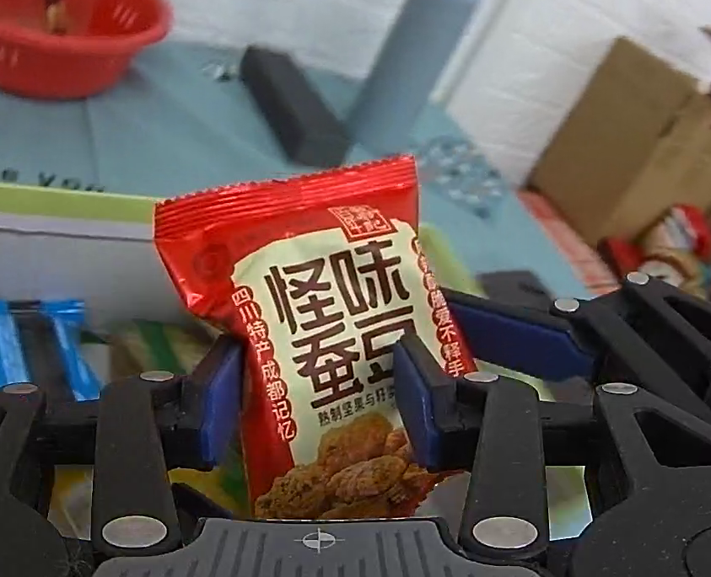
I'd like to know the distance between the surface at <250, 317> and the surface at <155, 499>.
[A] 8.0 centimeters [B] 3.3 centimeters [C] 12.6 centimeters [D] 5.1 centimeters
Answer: A
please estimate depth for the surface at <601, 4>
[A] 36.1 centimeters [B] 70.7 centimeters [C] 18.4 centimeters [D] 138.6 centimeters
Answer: B
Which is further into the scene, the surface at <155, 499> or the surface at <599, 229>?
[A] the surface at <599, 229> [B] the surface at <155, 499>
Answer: A
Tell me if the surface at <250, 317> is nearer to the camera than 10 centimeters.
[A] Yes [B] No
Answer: B
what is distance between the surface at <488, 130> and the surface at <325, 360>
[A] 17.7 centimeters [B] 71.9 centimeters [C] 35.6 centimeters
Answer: B
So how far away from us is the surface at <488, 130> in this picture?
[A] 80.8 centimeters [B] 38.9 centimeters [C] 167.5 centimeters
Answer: A
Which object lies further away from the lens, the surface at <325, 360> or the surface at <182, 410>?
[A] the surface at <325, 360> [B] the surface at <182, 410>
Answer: A
